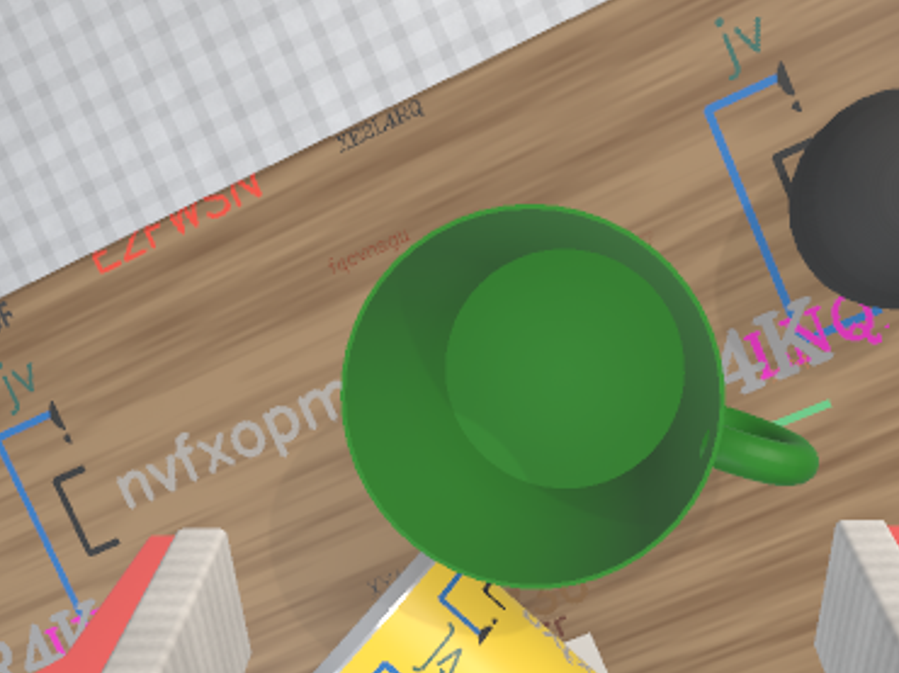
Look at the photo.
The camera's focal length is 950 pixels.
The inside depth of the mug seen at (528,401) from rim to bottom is 8.7 cm.
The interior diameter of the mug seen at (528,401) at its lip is 8.0 cm.
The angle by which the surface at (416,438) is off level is 87 deg.
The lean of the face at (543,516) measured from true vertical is 3 deg.
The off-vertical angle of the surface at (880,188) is 67 deg.
